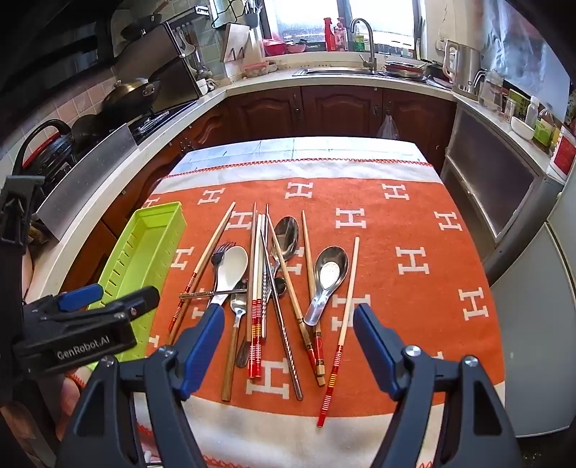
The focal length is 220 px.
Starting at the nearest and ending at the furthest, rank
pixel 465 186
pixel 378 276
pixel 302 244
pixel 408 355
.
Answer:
pixel 408 355 < pixel 378 276 < pixel 302 244 < pixel 465 186

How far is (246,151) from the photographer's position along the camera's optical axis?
52.0 centimetres

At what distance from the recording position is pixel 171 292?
283 millimetres

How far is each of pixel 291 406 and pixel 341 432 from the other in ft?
0.192

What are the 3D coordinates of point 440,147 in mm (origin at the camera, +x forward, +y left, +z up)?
(837, -769, 510)

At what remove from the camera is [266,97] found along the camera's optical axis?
2.720 ft

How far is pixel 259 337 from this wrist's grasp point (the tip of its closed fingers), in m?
0.112

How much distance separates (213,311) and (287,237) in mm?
197

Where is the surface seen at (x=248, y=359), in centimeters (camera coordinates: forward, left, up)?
(21.6, 4.4, -12.2)

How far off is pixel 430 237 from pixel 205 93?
3.575 ft

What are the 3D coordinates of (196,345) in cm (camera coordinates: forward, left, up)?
(8.2, 4.0, -4.2)

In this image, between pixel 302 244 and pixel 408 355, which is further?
pixel 302 244

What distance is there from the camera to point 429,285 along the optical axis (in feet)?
0.786

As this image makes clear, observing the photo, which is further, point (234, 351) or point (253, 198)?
point (253, 198)

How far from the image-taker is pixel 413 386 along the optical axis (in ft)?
0.185

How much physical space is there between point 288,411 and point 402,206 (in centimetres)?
33.7

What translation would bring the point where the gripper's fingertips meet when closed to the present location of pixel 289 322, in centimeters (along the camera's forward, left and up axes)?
(11.1, 0.1, -4.7)

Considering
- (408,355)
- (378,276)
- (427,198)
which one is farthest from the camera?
(427,198)

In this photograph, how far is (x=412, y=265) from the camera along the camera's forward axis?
0.262m

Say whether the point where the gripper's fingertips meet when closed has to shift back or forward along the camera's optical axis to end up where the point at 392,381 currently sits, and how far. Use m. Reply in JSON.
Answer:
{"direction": "back", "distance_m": 0.064}

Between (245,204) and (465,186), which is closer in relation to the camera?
(245,204)

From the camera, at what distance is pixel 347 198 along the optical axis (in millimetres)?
356

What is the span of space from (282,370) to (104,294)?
30.1 cm

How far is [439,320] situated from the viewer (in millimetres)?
210

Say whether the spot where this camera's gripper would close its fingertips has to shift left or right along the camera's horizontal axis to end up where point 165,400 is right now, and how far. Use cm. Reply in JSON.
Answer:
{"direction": "left", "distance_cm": 4.1}

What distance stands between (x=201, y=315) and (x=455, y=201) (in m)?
1.105

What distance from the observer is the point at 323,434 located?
0.156 m
